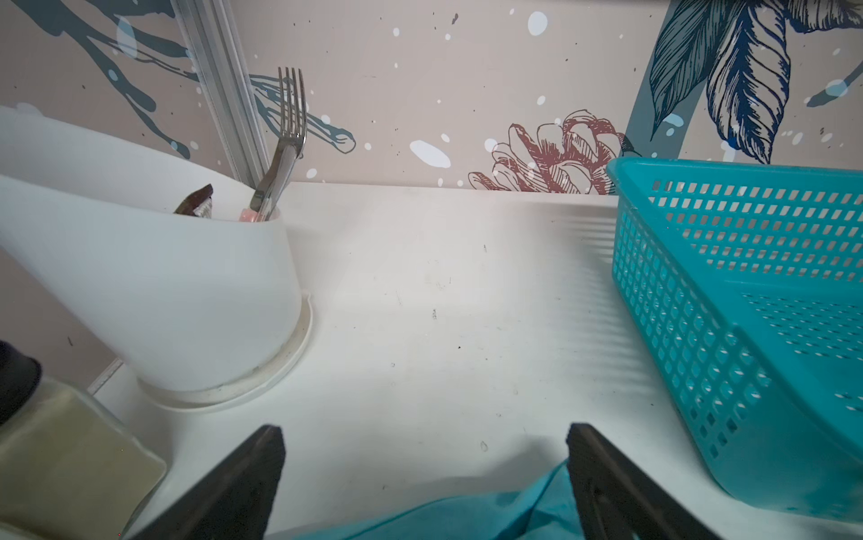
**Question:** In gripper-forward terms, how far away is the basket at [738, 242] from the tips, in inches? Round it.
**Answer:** 8 in

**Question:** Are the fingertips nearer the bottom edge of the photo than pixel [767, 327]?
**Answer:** Yes

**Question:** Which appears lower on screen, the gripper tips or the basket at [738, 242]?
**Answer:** The gripper tips

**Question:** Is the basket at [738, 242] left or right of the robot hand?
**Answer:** Right

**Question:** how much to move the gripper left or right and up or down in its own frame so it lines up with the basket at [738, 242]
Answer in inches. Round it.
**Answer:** Right by 12 in; down by 1 in

